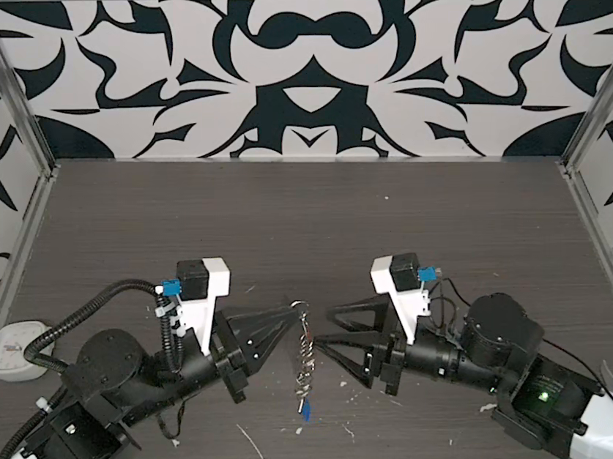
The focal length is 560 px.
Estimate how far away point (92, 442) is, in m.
0.520
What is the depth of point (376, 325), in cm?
65.6
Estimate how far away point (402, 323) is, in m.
0.583
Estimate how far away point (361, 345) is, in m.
0.588
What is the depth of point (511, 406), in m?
0.551
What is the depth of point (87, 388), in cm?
47.7
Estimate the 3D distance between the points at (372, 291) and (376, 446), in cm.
38.2
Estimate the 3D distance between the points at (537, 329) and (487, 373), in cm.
8.3
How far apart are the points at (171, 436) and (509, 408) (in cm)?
34.7
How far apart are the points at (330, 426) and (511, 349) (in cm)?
42.1
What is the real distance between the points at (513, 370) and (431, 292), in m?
0.108
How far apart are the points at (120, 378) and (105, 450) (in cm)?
9.1
